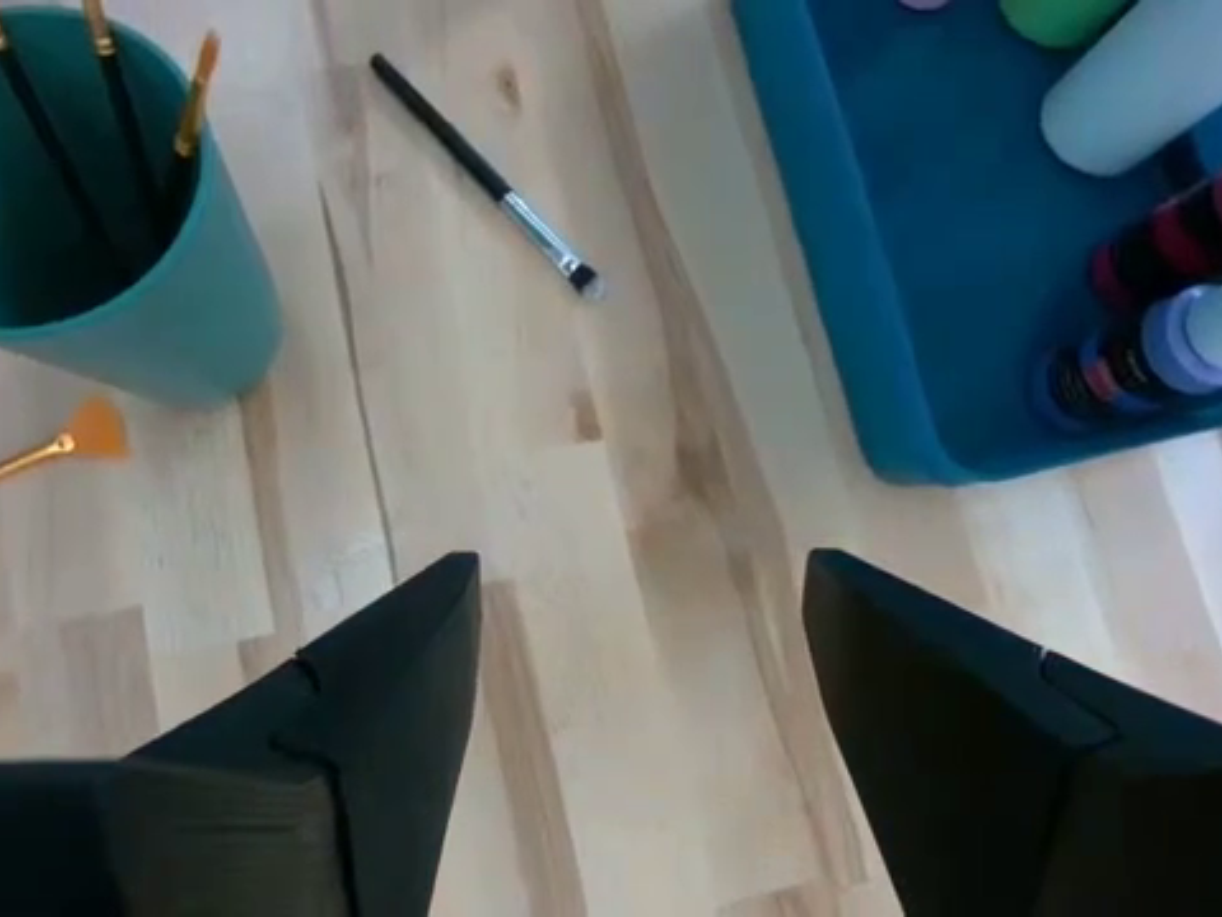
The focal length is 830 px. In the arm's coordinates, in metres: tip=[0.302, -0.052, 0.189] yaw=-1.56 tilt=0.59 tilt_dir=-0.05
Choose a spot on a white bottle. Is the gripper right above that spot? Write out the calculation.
White bottle: at (1190, 49)
Where the gripper would land: (592, 630)
Error right in the picture ~ 0.207 m
Error up in the picture ~ 0.199 m
Picture right, in the arm's axes = (cos(yaw), sin(yaw)) = (cos(-1.56), sin(-1.56)) = (0.011, -1.000)
Picture up, in the arm's axes = (-sin(yaw), cos(yaw)) = (1.000, 0.011)
Move = error right * picture right + error up * picture up = 0.207 * (0.011, -1.000) + 0.199 * (1.000, 0.011) = (0.201, -0.205) m
Goal = tip + move = (0.302, -0.052) + (0.201, -0.205) = (0.503, -0.257) m
Length of the move = sqrt(0.201**2 + (-0.205)**2) = 0.287 m
Lined up (within 0.02 m)? 0.287 >= 0.02, so no
